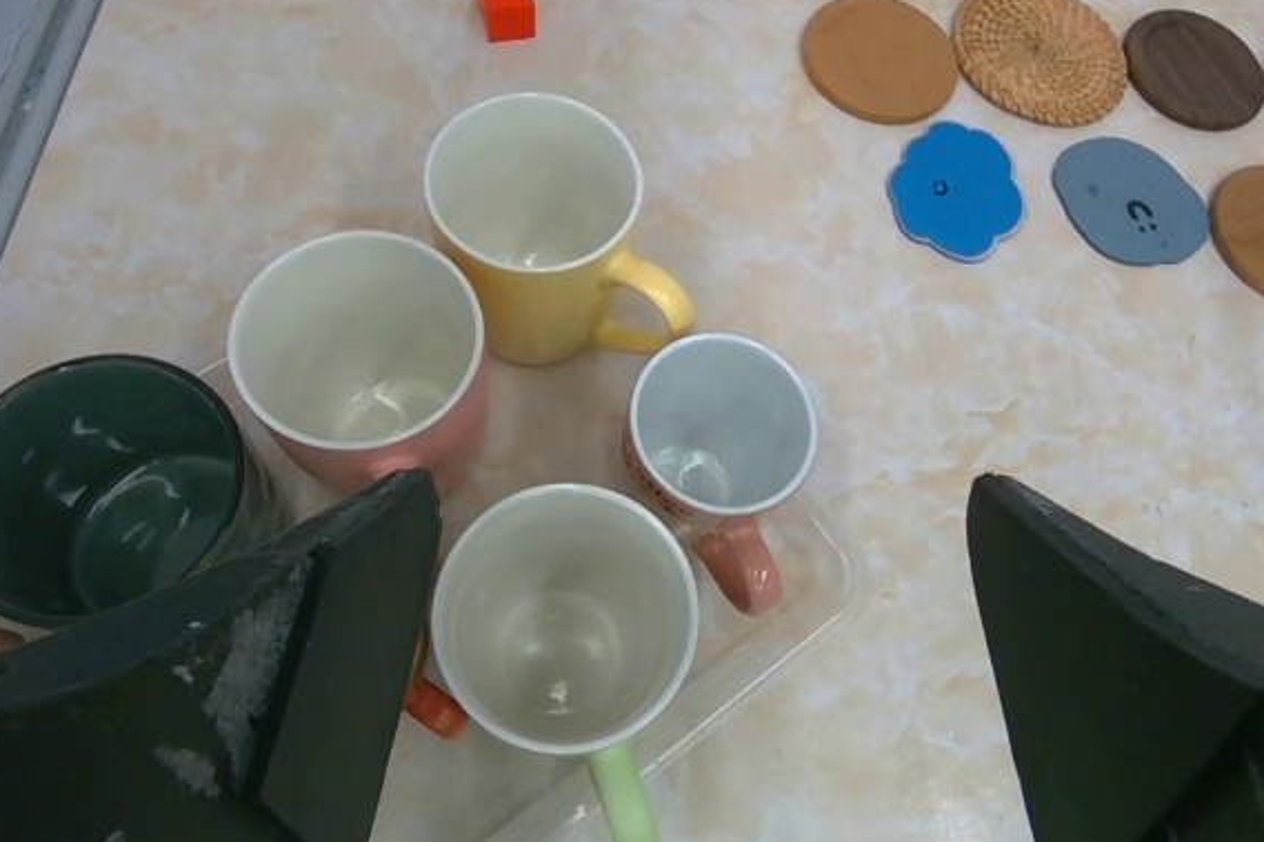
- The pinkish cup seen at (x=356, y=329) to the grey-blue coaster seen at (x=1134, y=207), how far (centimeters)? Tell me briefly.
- Around 40.9 cm, point to point.
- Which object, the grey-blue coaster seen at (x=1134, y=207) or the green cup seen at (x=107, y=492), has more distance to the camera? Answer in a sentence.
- The grey-blue coaster, it's more distant.
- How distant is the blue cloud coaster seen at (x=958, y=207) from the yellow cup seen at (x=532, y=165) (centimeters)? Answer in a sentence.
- I'd say 23.3 cm.
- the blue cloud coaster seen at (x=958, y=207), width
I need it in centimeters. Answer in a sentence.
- I'd estimate 7.0 cm.
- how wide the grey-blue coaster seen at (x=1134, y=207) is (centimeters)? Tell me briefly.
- Around 8.6 cm across.
